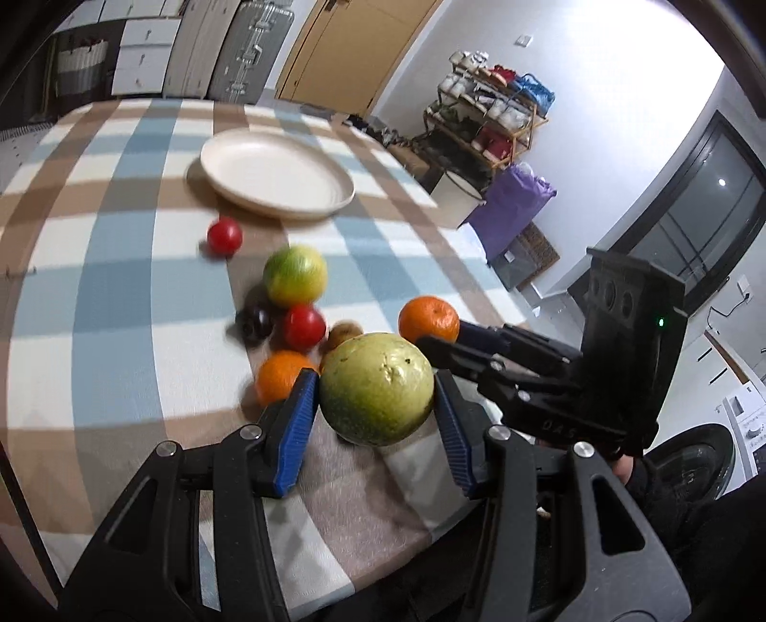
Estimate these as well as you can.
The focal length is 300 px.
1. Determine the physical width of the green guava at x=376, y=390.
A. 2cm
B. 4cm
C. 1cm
B.
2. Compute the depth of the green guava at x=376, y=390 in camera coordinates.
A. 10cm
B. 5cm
A.
